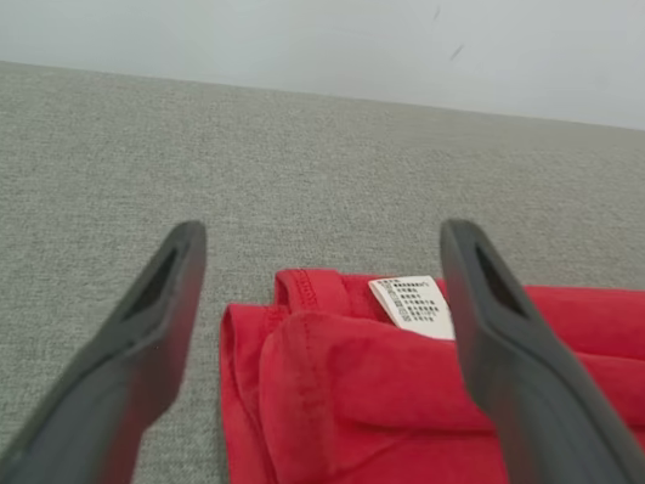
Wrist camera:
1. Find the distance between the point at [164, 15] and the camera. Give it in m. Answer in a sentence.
Its depth is about 0.484m.
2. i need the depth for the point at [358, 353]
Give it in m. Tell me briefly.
Around 0.157m.
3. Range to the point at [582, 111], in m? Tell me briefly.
About 0.624m from the camera.
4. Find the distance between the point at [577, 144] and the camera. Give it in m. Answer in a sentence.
It's 0.400m away.
